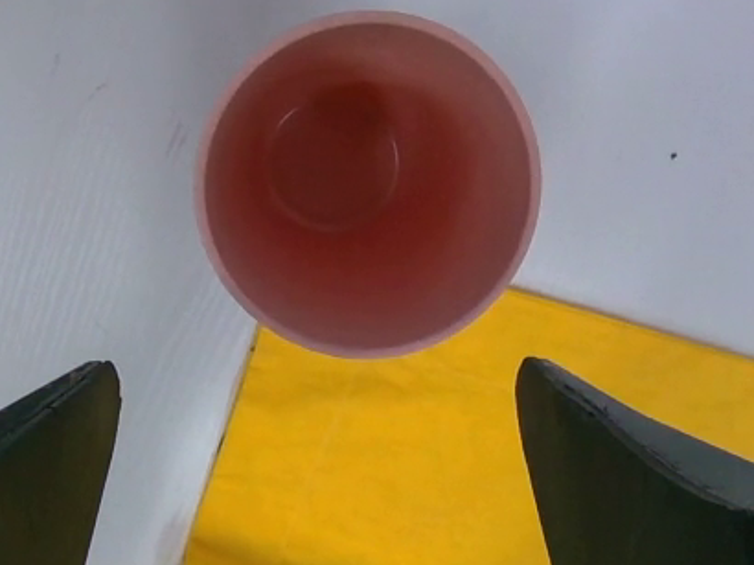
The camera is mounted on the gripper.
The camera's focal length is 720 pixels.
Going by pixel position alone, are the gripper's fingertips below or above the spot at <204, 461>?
Above.

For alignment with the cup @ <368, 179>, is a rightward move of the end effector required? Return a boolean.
True

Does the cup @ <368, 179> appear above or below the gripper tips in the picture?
Above.

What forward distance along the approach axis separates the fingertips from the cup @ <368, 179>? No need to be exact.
15 cm.

